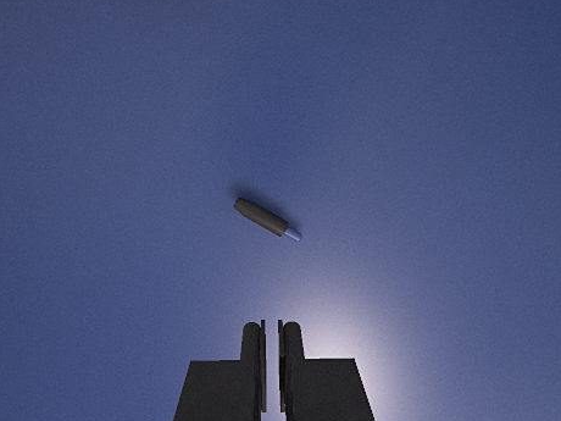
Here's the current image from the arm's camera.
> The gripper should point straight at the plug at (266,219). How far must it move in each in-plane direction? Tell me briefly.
Needs 0.2 cm left and 1.2 cm up to point at the plug at (266,219).
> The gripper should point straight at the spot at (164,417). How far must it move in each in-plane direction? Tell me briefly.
Needs 7.3 cm left and 13.4 cm down to point at the spot at (164,417).
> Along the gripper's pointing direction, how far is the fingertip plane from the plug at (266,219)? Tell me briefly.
9.7 cm or so.
